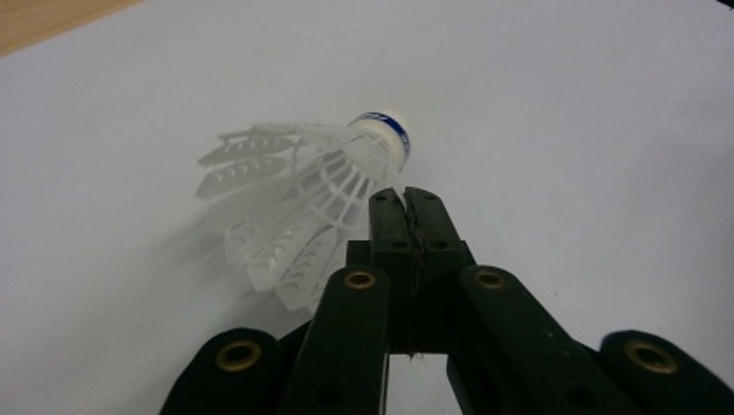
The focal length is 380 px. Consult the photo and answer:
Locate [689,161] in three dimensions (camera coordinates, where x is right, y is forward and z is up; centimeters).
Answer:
(16.9, 19.5, 2.4)

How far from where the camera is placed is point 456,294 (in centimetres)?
7.5

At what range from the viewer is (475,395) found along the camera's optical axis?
0.07 meters

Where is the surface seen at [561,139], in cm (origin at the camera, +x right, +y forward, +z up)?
(10.1, 19.4, 3.6)

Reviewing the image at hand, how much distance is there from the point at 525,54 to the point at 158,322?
234mm

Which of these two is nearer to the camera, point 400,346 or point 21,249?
point 400,346

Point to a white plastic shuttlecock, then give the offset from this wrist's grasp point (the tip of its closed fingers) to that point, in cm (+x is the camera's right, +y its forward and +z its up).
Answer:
(295, 182), offset (-3.4, 1.2, 1.6)

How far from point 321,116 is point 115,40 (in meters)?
0.12

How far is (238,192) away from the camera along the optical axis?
0.14 m

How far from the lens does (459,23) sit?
0.23 meters

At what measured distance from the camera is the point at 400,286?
0.263 ft

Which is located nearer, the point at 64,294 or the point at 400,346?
the point at 400,346

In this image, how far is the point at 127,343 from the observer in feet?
0.42

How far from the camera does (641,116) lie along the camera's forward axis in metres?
0.21

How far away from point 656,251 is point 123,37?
0.28 metres

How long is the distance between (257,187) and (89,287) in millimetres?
72

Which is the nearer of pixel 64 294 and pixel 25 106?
pixel 64 294

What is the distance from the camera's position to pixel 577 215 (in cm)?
17.3
